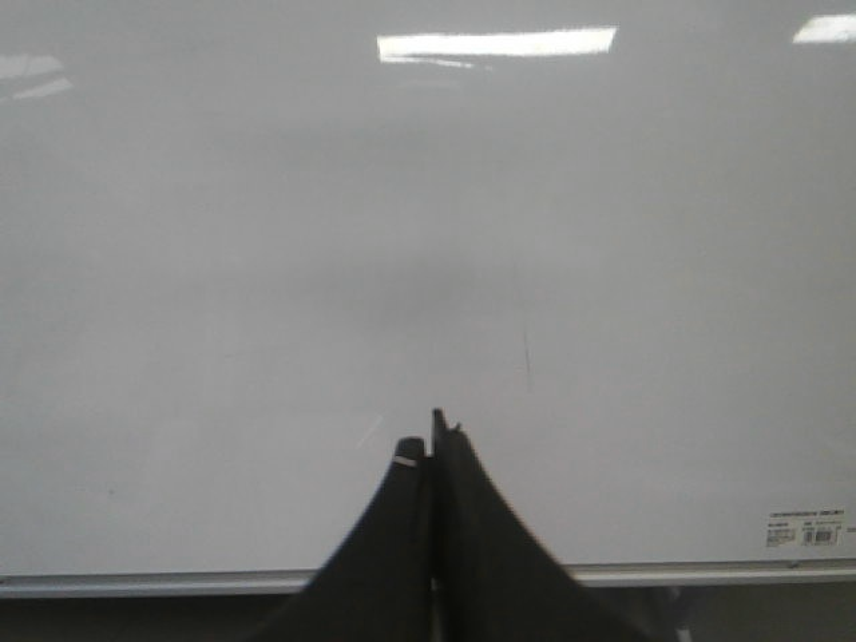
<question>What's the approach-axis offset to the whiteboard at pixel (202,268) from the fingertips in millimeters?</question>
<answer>261 mm</answer>
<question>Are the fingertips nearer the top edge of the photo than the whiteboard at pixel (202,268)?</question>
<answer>no</answer>
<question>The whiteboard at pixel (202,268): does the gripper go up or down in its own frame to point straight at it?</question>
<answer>down</answer>
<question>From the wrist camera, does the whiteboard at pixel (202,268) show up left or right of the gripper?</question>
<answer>left</answer>
